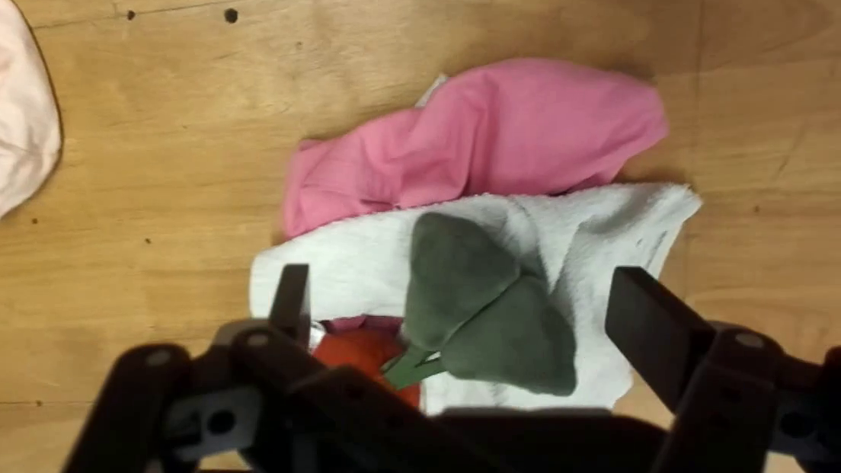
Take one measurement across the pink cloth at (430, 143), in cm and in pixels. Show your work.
Real size ≈ 22.5 cm
Edges: (289, 167), (662, 105)
Size in pixels = √((662 − 289)² + (167 − 105)²) = 378 px
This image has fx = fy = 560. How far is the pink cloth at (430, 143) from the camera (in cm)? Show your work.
Depth = focal length × real size ÷ size in pixels = 560 × 22.5 ÷ 378 = 33.3 cm
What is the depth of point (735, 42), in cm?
33.3
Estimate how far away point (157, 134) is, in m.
0.40
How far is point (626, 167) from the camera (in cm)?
36.4
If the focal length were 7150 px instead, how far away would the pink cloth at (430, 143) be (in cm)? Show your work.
Depth = focal length × real size ÷ size in pixels = 7150 × 22.5 ÷ 378 = 425.6 cm
